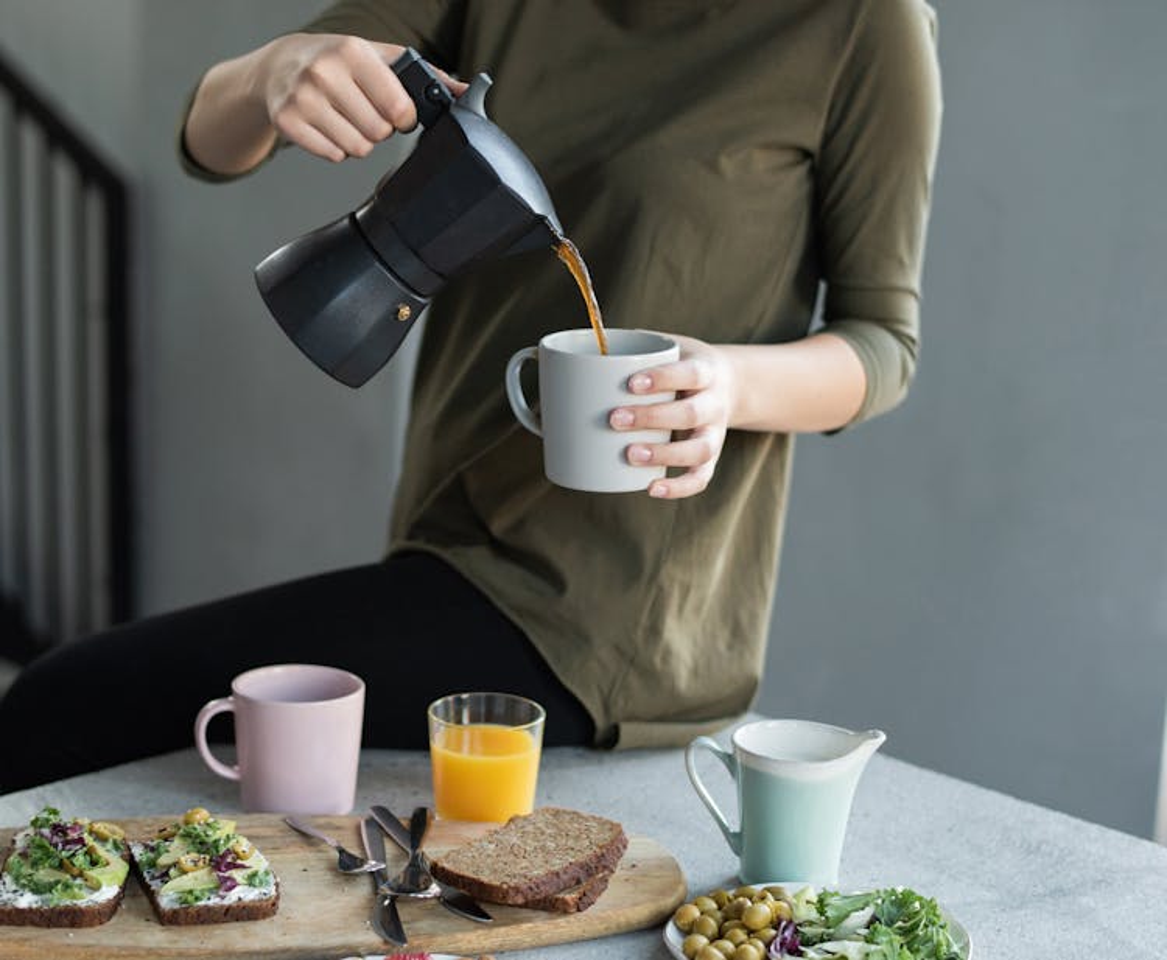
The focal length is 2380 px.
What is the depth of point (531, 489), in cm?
173.5
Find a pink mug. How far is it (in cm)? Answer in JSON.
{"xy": [291, 738], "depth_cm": 154.4}
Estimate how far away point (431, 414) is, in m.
1.80
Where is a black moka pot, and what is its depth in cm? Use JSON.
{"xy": [408, 234], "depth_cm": 143.4}
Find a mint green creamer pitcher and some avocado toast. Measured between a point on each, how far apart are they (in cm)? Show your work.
Mint green creamer pitcher: at (789, 795), depth ≈ 147.0 cm
Avocado toast: at (204, 873), depth ≈ 139.4 cm
Gap across the image ≈ 35.2 cm
Depth gap = 147.0 - 139.4 = 7.6 cm
Straight-line distance = √(gap across the image² + depth gap²) = √(35.2² + 7.6²) = 36.0 cm
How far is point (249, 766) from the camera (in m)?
1.56
